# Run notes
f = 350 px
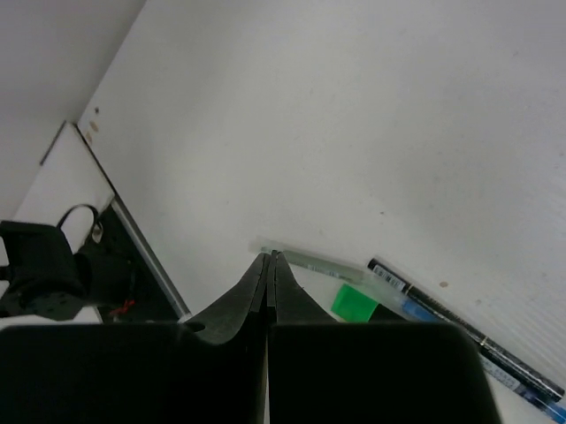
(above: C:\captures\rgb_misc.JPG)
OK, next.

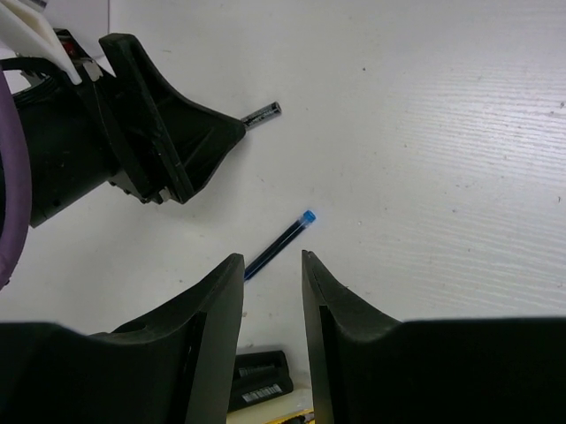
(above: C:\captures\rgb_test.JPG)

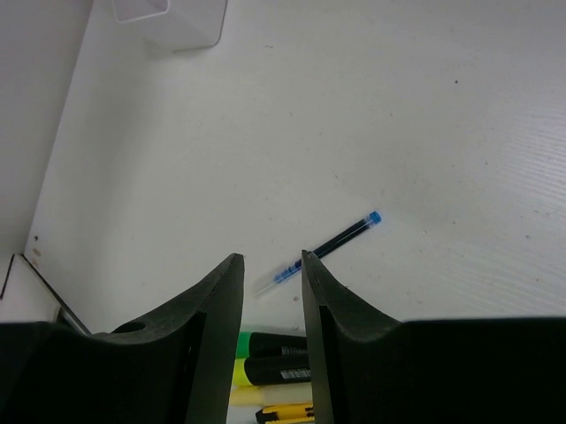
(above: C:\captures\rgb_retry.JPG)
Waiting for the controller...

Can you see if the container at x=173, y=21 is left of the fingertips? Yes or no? yes
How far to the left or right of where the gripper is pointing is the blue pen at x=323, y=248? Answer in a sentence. The side offset from the fingertips to the blue pen at x=323, y=248 works out to 1.5 inches right.
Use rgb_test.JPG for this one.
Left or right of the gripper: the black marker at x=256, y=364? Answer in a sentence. In the photo, the black marker at x=256, y=364 is found to the left of the gripper.
